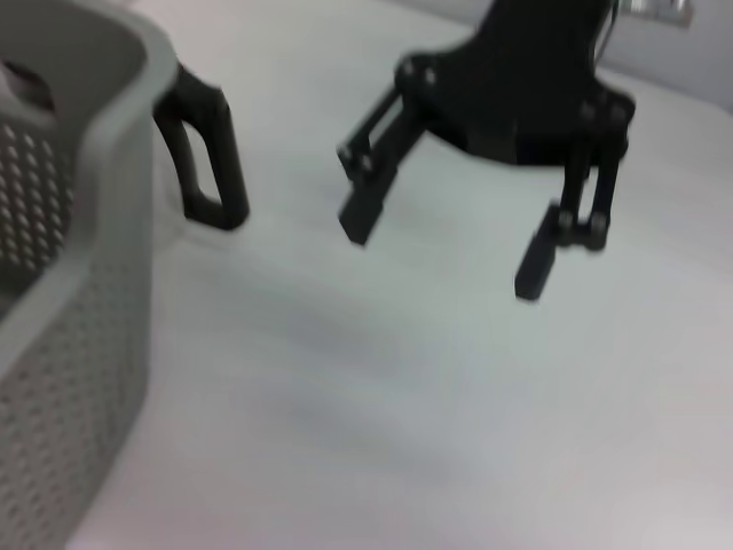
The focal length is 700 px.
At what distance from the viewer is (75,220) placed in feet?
0.700

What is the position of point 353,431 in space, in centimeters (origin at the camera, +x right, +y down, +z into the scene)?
(-0.3, 8.0, 36.7)

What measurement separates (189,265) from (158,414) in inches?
4.26

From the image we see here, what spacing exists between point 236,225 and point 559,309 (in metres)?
0.217

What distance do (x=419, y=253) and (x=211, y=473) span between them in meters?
0.211

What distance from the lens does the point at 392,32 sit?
702 millimetres

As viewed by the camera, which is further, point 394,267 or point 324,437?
point 394,267

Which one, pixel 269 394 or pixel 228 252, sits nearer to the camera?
pixel 269 394

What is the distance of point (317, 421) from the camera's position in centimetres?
36.8

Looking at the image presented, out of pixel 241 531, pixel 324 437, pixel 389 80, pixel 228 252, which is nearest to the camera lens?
pixel 241 531

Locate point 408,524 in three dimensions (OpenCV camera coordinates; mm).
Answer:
(24, 118, 337)

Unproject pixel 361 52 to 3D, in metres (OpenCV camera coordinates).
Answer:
(0.003, -0.215, 0.662)

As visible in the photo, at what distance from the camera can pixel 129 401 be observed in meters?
0.320

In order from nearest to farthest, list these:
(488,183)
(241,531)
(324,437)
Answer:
(241,531) → (324,437) → (488,183)

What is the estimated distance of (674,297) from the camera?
494 mm

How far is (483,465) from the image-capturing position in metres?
0.367

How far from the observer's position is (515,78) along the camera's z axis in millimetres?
260

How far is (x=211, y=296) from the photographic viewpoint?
0.416 meters

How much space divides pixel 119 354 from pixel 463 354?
0.684 ft

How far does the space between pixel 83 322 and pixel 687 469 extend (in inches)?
12.92

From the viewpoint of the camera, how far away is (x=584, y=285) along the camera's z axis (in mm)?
486

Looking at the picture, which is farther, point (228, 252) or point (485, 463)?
point (228, 252)

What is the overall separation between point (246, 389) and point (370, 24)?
46.3cm
